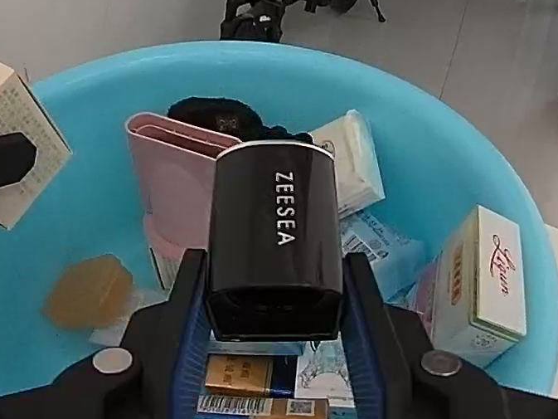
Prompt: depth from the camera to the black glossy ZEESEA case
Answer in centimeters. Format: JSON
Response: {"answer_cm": 10.8}

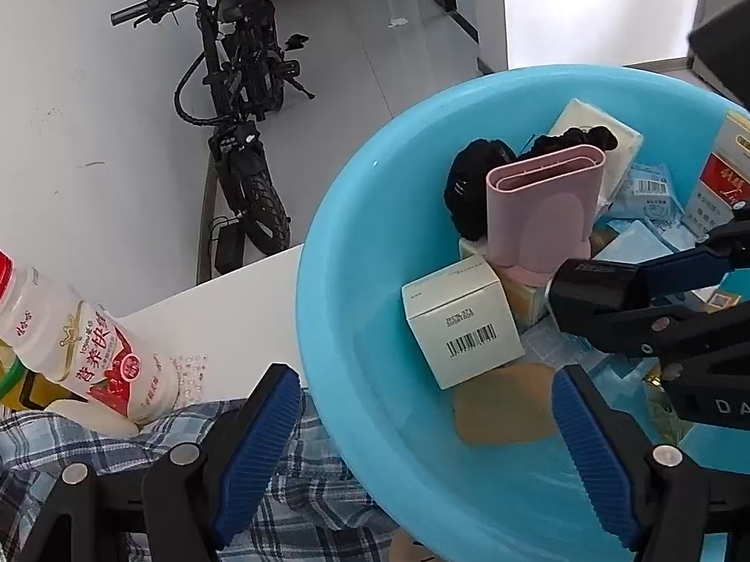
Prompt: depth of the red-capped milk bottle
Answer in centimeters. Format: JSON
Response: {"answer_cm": 19.5}

